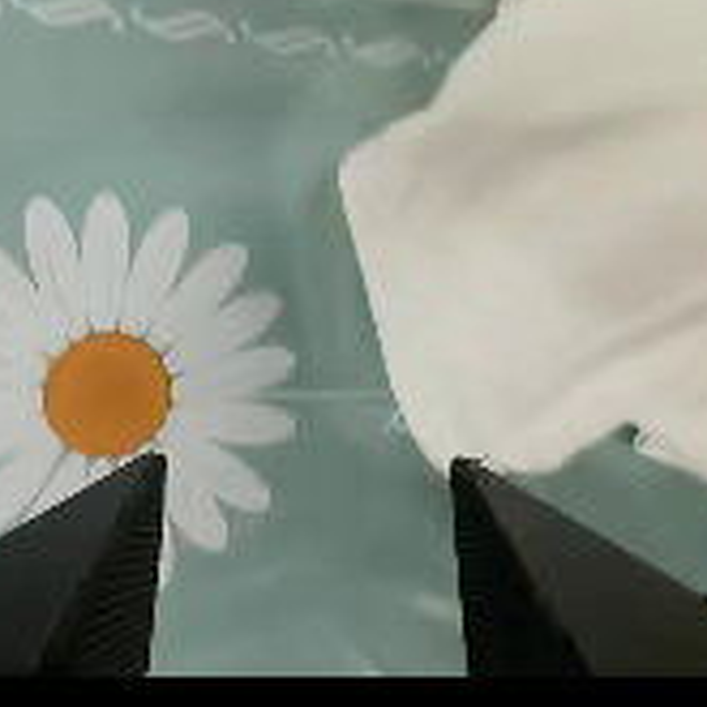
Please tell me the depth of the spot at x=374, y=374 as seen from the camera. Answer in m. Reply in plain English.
The depth of the spot at x=374, y=374 is 0.338m.
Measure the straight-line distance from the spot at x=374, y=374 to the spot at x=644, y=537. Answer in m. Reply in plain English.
The real-world distance between the spot at x=374, y=374 and the spot at x=644, y=537 is approximately 0.129m.
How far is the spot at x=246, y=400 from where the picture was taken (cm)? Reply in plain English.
The depth of the spot at x=246, y=400 is 31.8cm.
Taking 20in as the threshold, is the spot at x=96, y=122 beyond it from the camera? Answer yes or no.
No
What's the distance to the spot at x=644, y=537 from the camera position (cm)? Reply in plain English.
The estimated depth of the spot at x=644, y=537 from the camera is 38.8cm.
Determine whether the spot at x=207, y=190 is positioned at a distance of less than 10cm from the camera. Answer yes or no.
No
